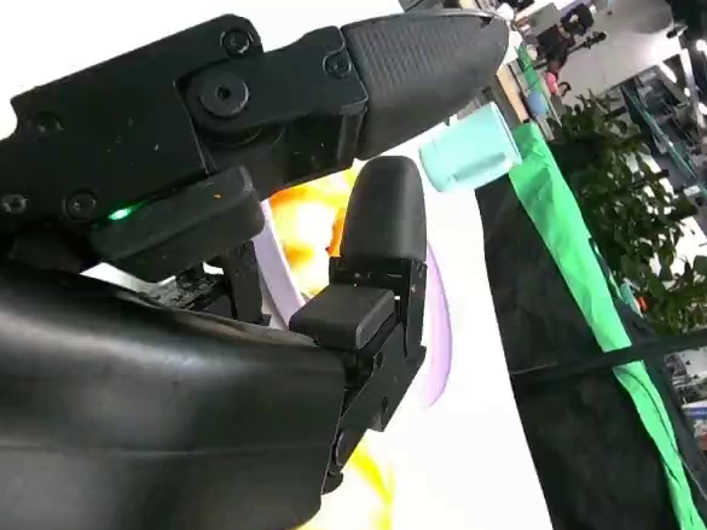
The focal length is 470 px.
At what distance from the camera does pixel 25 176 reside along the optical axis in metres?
0.066

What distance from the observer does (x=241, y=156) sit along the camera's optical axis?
7.7 cm

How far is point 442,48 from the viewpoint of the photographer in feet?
0.280

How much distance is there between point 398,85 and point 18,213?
0.204 feet

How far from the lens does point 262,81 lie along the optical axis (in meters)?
0.074

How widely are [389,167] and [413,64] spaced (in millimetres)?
59

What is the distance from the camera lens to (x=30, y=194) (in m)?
0.066

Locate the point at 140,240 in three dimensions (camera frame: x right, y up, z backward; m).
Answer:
(-0.031, 0.004, -0.069)

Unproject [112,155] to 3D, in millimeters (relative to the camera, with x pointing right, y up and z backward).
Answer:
(-35, 16, -68)

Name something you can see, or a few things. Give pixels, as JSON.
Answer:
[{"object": "plate", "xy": [436, 318]}]

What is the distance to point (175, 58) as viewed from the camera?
0.072 meters

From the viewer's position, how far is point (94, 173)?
6.8 cm

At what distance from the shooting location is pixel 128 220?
7.0 cm
